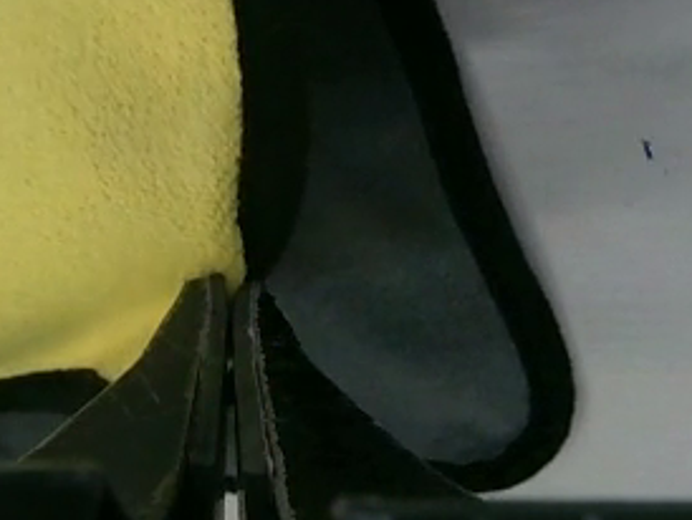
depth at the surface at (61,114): 0.19 m
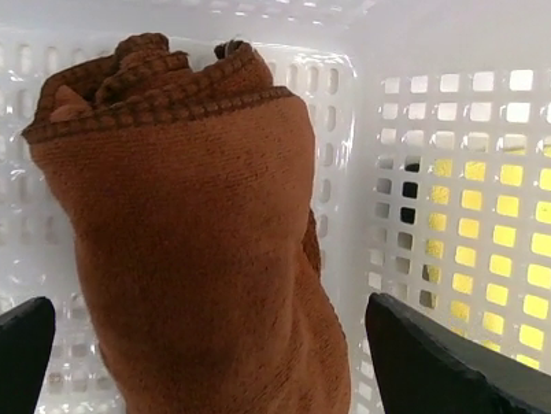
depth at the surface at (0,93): 0.19 m
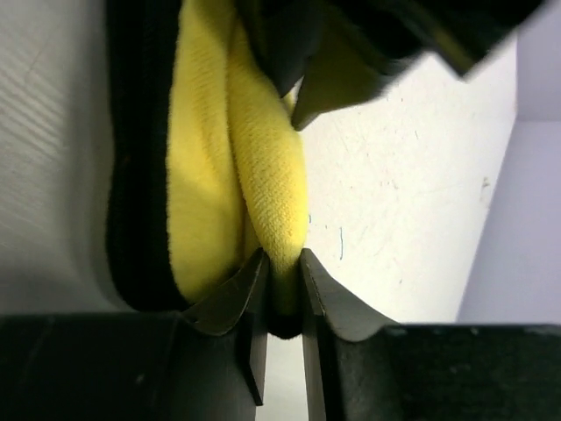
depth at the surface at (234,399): 0.07 m
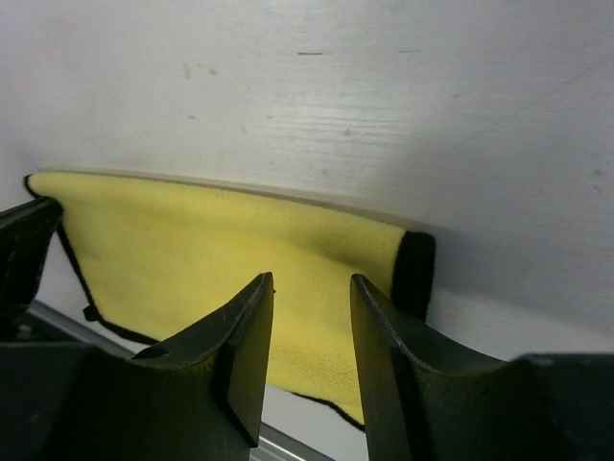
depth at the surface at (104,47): 0.18 m
